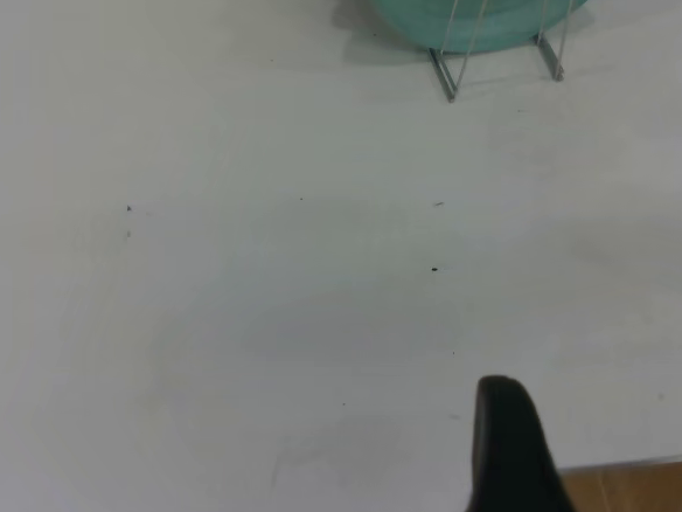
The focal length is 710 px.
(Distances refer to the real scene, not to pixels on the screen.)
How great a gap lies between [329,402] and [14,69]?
0.36 m

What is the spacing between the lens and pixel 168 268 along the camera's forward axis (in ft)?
1.57

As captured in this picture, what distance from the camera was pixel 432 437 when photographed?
0.42m

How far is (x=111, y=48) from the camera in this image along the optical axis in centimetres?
57.0

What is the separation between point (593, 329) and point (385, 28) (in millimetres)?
289

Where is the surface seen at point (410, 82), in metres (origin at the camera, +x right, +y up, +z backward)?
(0.053, 0.133, -0.550)

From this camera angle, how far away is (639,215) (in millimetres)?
489

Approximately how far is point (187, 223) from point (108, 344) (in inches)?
3.79

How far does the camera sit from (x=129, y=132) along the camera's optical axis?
53.2 centimetres

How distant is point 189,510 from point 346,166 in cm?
25.0

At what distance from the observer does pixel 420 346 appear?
447mm

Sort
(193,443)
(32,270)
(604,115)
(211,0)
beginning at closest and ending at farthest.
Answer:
(193,443)
(32,270)
(604,115)
(211,0)

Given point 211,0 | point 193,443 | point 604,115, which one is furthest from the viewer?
point 211,0

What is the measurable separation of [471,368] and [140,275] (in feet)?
0.73

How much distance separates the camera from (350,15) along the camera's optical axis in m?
0.58

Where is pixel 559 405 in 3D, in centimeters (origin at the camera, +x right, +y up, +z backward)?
(13.1, -9.0, -42.7)

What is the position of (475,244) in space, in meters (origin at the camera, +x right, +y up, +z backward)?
(0.091, 0.008, -0.481)

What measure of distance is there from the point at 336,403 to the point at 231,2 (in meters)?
0.35

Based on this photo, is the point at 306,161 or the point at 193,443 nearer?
the point at 193,443

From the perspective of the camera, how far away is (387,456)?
16.40 inches

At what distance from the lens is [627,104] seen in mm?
536
